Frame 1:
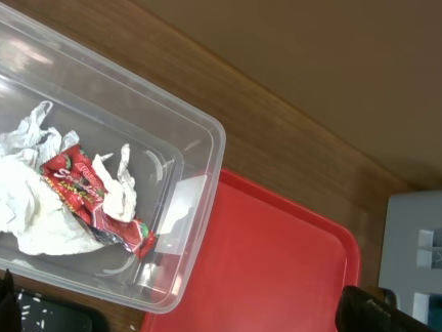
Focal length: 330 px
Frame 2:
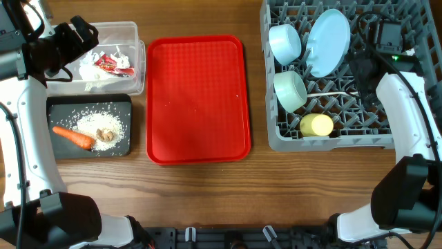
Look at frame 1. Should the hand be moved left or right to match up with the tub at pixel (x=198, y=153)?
right
